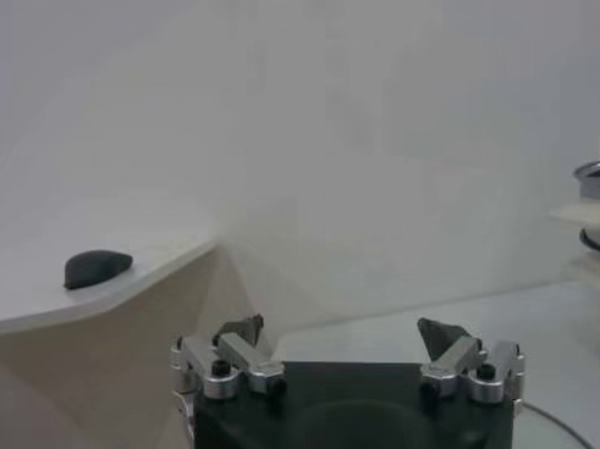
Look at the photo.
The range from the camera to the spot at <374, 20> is 60.8cm.
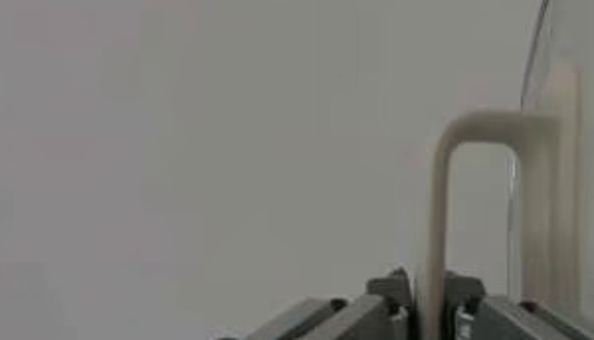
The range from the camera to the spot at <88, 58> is 57.2cm.
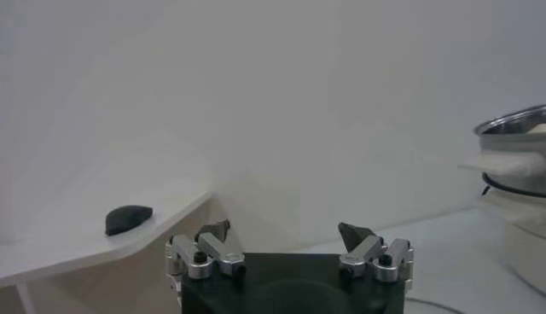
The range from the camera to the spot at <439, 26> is 59.3cm.
